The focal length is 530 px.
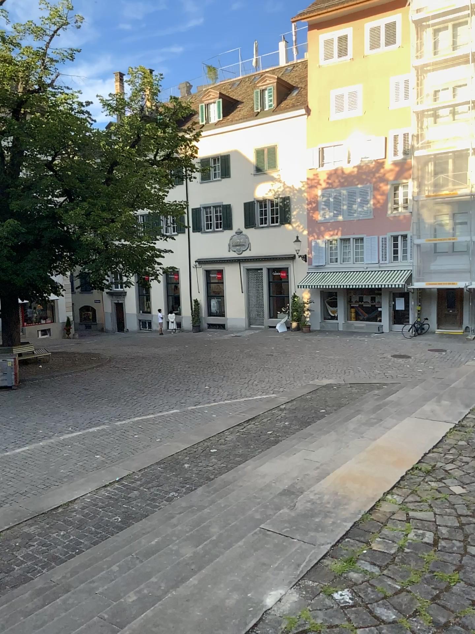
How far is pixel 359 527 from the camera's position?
95.6 inches

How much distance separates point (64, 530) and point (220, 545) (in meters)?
2.85

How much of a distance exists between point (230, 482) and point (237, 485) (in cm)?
30

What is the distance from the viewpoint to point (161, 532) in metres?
3.37

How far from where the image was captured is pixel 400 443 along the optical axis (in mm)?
3404

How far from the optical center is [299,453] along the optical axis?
4.34 meters

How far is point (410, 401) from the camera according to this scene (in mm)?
4551

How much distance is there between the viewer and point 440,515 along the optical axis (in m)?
2.54

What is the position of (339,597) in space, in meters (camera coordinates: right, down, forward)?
(0.37, 1.04, 1.92)

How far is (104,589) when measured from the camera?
2.49 meters

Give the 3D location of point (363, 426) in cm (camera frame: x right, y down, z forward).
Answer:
(106, 96, 438)

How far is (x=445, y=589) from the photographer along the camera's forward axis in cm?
199

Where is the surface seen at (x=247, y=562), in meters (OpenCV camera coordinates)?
(0.05, 1.04, 2.17)

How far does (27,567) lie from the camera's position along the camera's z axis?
389 centimetres
